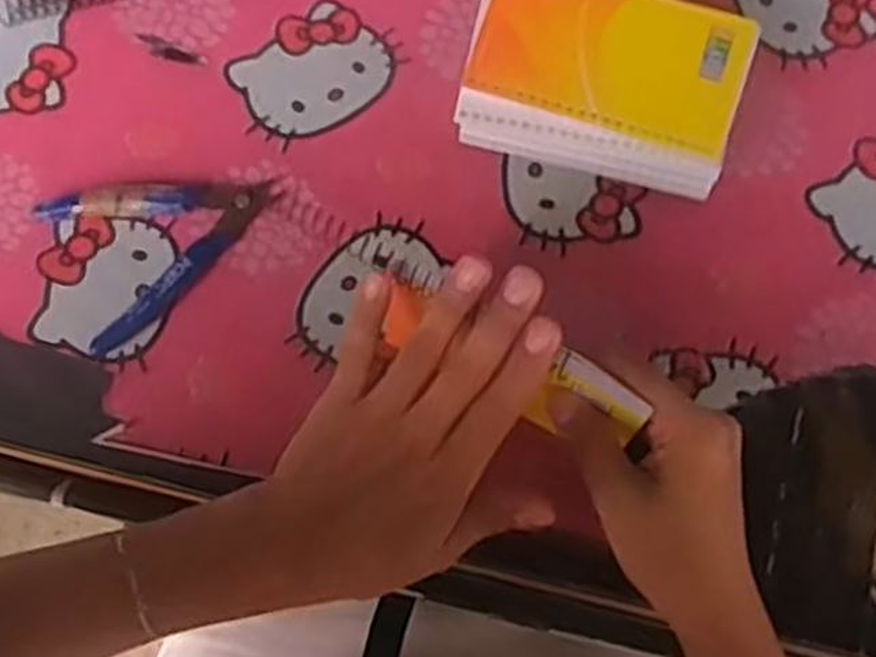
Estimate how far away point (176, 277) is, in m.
0.500
